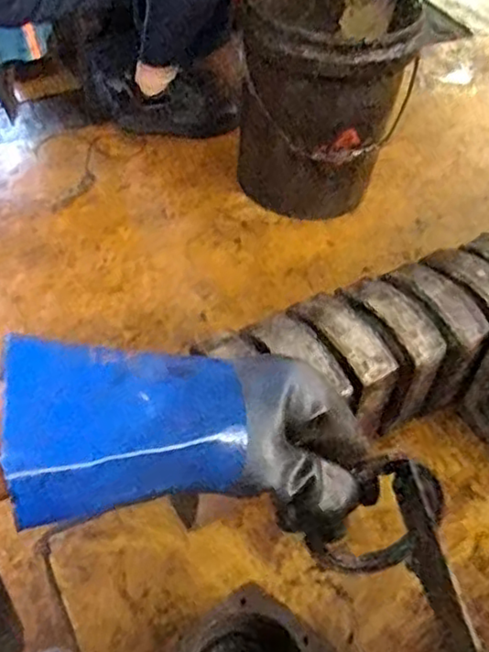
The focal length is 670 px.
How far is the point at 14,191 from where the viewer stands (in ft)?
4.34

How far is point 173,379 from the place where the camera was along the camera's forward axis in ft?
1.12

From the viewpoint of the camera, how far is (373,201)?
4.553 feet

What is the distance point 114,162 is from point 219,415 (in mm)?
1187

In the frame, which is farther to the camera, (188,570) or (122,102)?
(122,102)

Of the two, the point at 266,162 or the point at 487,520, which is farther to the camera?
the point at 266,162

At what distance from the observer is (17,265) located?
1184 millimetres

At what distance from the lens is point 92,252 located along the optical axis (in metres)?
1.22

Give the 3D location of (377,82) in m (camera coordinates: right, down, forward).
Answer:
(0.219, -0.400, 1.109)

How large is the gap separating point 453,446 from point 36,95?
1229mm

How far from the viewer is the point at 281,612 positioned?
0.73 meters

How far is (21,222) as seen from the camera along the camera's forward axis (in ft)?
4.15

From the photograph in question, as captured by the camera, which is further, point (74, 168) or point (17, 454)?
point (74, 168)

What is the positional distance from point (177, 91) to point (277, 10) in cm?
30.0

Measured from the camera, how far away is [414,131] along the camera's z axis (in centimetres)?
158.7

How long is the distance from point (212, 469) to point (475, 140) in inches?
56.78

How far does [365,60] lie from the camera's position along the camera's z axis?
107.5 centimetres

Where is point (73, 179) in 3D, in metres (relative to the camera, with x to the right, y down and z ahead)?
(-0.353, -0.303, 1.370)

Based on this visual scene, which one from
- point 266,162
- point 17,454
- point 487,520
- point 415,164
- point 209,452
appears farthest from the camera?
point 415,164

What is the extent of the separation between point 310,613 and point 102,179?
947mm

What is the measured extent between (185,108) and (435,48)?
0.90m

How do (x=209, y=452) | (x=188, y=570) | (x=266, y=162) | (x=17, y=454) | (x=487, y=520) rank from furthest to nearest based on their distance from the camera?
(x=266, y=162), (x=487, y=520), (x=188, y=570), (x=209, y=452), (x=17, y=454)

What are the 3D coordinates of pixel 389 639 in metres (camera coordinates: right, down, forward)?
(0.173, 0.374, 0.792)
